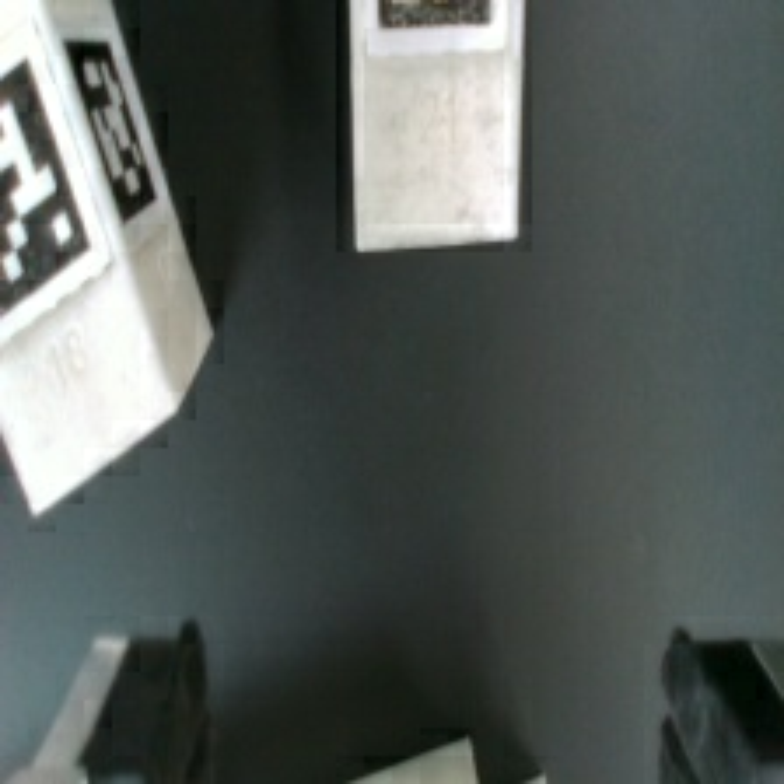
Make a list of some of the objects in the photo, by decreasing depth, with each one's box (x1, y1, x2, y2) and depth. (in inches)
- white box: [350, 0, 525, 252]; 3.9 in
- white box: [0, 0, 210, 514]; 3.9 in

